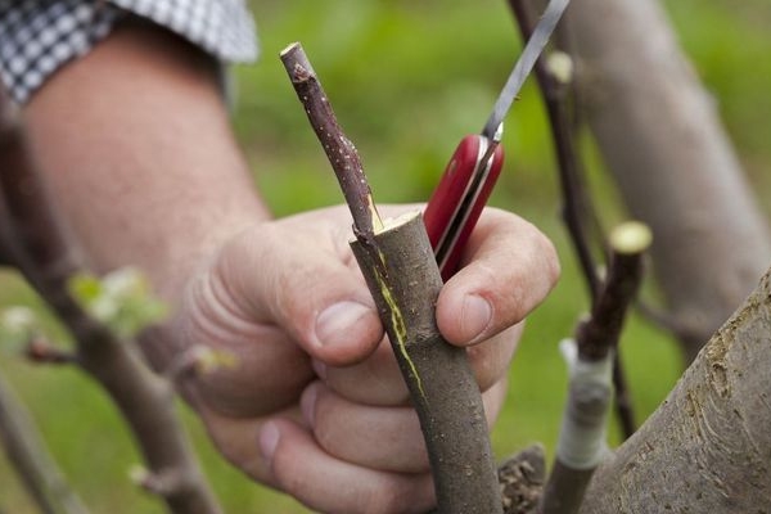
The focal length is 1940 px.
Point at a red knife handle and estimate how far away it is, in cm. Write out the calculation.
Position in the image: (460, 201)
Endpoints: (442, 276), (482, 136)
Size in pixels = √((482 - 442)² + (276 - 136)²) = 146 px
Physical size ≈ 5.4 cm
Depth = focal length × physical size / size in pixels = 1940 × 5.4 / 146 = 71.8 cm
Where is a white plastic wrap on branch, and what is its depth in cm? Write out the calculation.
Position in the image: (580, 420)
Endpoints: (575, 342), (581, 469)
Size in pixels = √((581 - 575)² + (469 - 342)²) = 127 px
Physical size ≈ 4.8 cm
Depth = focal length × physical size / size in pixels = 1940 × 4.8 / 127 = 73.3 cm
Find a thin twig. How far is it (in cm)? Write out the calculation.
Position in the image: (332, 139)
Endpoints: (289, 45), (374, 230)
Size in pixels = √((374 - 289)² + (230 - 45)²) = 204 px
Physical size ≈ 6.6 cm
Depth = focal length × physical size / size in pixels = 1940 × 6.6 / 204 = 62.8 cm
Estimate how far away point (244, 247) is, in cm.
87.2
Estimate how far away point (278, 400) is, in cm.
91.6
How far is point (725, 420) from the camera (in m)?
0.611
